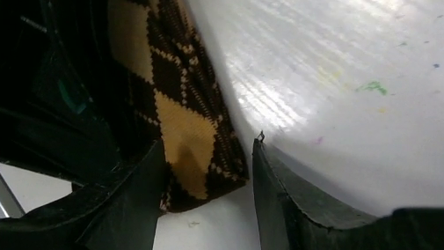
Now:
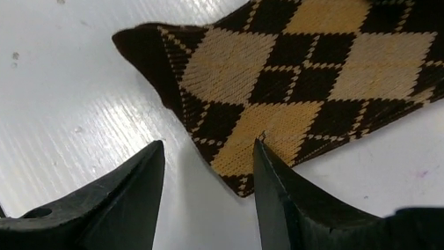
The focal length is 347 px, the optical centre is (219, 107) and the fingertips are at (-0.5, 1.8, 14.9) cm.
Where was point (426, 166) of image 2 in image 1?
[320, 131]
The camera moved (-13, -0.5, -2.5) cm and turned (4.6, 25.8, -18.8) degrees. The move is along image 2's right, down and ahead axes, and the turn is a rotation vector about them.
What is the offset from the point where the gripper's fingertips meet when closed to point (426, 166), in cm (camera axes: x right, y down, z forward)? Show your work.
Same point in image 1: (320, 131)
Lens distortion: small
Without the rotation = (320, 131) rotated by (-4.6, -25.8, 18.8) degrees = (146, 164)
Parallax in x = 146 - 426 = -280 px
Pixels from centre = 146 - 219 = -73 px
Depth = (focal length * move right - pixels from centre * move ahead) / parallax = (347 * (-13) - (-73) * (-2.5)) / (-280) = (-4511 - 182.5) / (-280) = -4693.5 / (-280) = 16.8 cm
Right of the camera: about 10.2 cm
Down from the camera: about 2.9 cm
Offset = (right, down, depth) - fingertips = (10.2, 2.9, 16.8) - (-0.5, 1.8, 14.9) = (10.7, 1.1, 1.9) cm
Would the fingertips close on that exact spot? no
